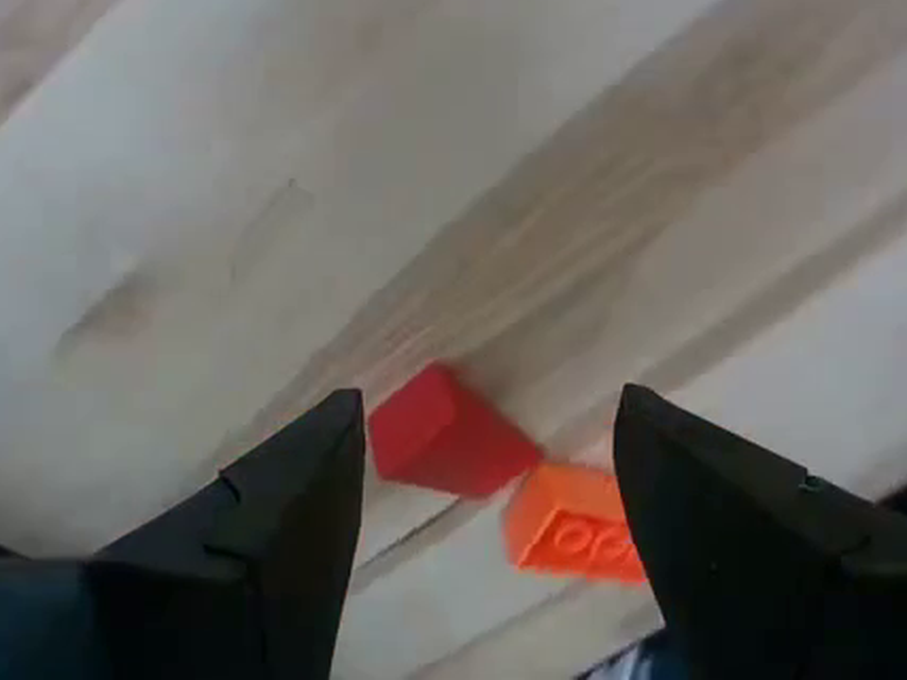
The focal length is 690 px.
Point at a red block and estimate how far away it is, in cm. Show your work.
Pixel: (447, 447)
Opposite edges: (413, 483), (484, 402)
Span in pixels = sqrt((484 - 413)**2 + (483 - 402)**2) = 108 px
Actual span ~ 3.5 cm
Distance = focal length * actual span / span in pixels = 690 * 3.5 / 108 = 22.4 cm
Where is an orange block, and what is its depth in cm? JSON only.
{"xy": [566, 528], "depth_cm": 24.7}
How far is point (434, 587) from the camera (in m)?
0.284
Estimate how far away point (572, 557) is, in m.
0.259
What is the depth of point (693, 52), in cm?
17.7
